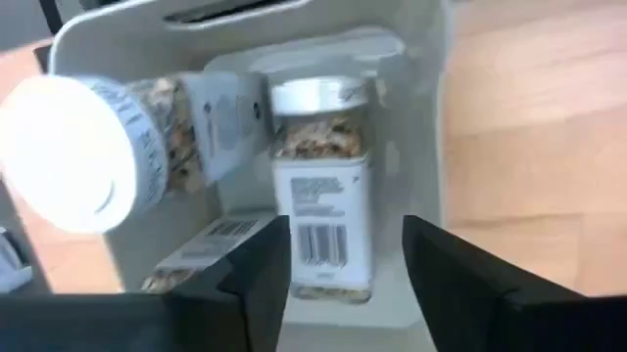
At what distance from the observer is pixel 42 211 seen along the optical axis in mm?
88

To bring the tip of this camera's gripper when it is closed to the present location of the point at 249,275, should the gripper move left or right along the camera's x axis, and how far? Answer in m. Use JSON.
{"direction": "left", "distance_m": 0.024}

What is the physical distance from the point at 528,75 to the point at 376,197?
92 mm

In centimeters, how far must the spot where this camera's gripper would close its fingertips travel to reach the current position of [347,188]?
2.7

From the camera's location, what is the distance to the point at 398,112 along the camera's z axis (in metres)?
0.162

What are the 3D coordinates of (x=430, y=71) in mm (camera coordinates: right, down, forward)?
(55, -52, 153)

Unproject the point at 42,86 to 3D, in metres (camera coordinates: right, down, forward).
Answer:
(-0.068, -0.023, 0.078)

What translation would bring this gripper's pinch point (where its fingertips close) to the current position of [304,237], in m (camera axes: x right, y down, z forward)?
(-0.015, 0.007, 0.033)

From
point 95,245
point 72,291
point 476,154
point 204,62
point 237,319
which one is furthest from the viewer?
point 72,291

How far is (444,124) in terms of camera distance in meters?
0.158

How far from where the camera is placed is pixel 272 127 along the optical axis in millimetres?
182

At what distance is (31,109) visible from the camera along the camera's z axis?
0.080 metres

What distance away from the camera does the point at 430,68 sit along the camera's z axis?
153 millimetres

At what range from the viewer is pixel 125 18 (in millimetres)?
115

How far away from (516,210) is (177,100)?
0.165 meters

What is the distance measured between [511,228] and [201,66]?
0.191 meters

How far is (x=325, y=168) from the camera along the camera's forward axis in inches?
5.16

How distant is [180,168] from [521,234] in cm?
16.6

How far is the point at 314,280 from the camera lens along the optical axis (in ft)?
0.481

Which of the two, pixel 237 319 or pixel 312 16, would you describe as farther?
pixel 312 16

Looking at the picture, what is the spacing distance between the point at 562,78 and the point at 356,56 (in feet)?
0.308

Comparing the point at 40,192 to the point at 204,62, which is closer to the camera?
the point at 40,192

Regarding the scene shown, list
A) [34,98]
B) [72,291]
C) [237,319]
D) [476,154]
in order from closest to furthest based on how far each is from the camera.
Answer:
[237,319] → [34,98] → [476,154] → [72,291]

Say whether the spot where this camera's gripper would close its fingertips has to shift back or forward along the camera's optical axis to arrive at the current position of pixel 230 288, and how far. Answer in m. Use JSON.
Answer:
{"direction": "back", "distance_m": 0.050}

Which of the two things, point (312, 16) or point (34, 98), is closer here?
point (34, 98)

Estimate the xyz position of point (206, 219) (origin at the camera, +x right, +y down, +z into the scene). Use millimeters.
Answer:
(-68, 25, 195)

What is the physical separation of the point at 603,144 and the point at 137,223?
22.0 cm
